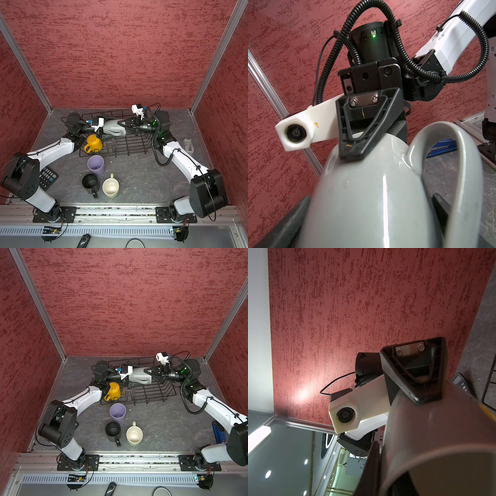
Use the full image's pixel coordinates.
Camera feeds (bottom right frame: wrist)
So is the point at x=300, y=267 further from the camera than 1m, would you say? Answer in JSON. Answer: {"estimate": false}
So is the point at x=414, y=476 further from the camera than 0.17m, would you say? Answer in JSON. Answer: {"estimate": false}
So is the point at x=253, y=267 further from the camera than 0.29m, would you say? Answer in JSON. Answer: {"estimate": true}
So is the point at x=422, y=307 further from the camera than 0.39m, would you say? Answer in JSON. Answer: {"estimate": true}
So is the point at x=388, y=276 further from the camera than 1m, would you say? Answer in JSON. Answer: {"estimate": false}
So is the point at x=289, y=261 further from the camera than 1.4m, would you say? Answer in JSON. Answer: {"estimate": false}
